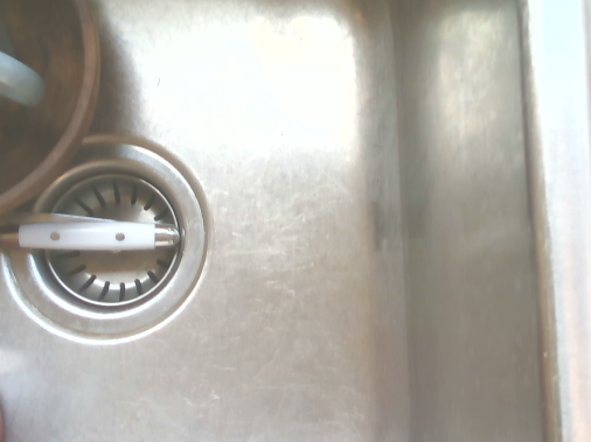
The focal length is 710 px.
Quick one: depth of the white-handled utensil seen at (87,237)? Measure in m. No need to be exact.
The estimated depth of the white-handled utensil seen at (87,237) from the camera is 0.40 m.
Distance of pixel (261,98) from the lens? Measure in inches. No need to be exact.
Pixel (261,98) sits 17 in from the camera.
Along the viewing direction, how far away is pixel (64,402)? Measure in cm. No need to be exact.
Pixel (64,402) is at a depth of 41 cm.
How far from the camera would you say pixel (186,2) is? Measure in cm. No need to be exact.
Pixel (186,2) lies at roughly 43 cm from the camera.
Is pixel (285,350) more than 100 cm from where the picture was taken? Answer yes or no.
No
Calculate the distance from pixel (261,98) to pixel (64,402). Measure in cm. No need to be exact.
A string stretched from pixel (261,98) to pixel (64,402) would measure 21 cm.
